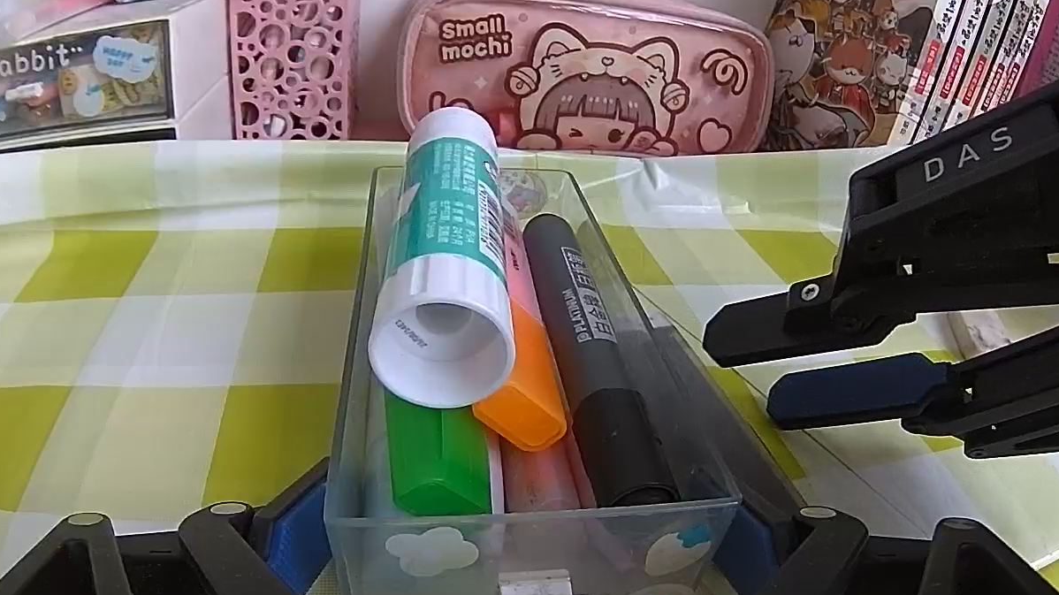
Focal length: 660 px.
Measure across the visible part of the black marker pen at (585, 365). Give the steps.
Actual span ≈ 1.6 cm
Opposite edges: (561, 375), (620, 353)
Apparent span = √((620 - 561)² + (375 - 353)²) = 63 px
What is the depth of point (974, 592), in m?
0.073
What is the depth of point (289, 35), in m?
0.323
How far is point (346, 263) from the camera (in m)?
0.260
